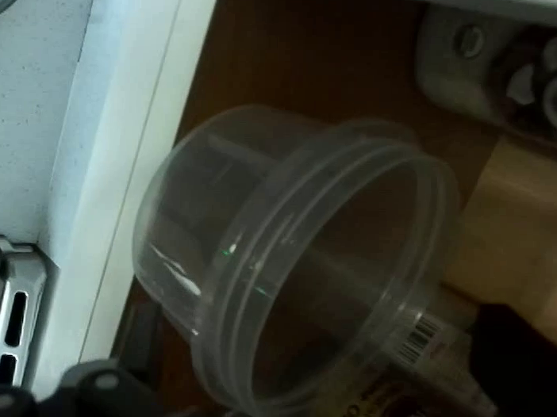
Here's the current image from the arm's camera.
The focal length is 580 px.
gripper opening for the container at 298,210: 0.106 metres.
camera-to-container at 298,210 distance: 0.178 metres.
